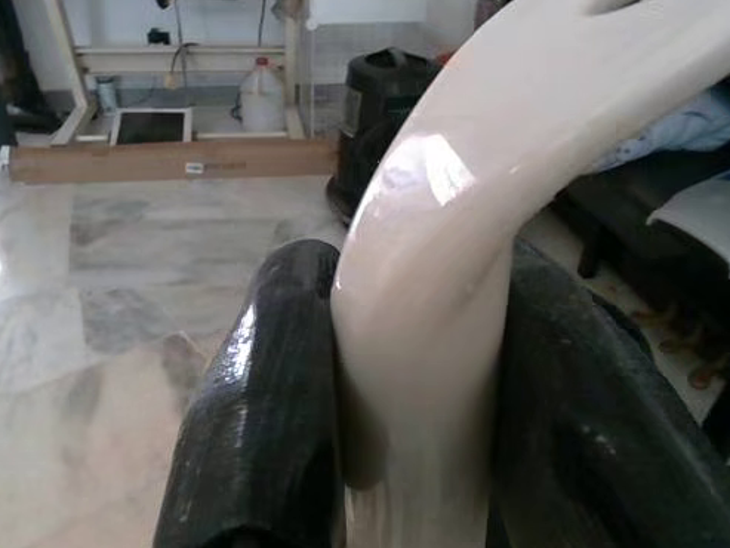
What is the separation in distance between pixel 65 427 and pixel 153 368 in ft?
0.593

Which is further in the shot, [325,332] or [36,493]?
[36,493]

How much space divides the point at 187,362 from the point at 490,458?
3.633 ft

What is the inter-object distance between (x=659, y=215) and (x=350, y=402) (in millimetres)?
802

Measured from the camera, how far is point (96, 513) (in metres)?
0.857

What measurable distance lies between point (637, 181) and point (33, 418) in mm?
1024

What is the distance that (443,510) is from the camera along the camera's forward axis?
78 mm

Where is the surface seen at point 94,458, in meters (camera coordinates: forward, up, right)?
(0.929, -0.292, -0.430)

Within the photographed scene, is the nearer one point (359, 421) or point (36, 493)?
point (359, 421)

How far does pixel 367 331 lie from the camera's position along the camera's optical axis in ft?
0.209

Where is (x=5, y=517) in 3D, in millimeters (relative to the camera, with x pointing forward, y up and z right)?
(842, -354, -523)

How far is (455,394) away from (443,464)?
1.2 cm

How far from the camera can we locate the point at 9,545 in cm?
81.1

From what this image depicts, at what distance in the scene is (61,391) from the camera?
3.401ft

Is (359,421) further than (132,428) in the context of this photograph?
No

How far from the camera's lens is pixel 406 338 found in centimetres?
6.2

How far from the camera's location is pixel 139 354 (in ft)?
3.687

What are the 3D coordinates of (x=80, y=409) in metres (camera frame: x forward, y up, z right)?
(1.006, -0.233, -0.489)

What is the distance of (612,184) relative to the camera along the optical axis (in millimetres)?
896

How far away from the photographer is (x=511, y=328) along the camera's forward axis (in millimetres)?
69

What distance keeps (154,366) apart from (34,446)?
0.785 ft
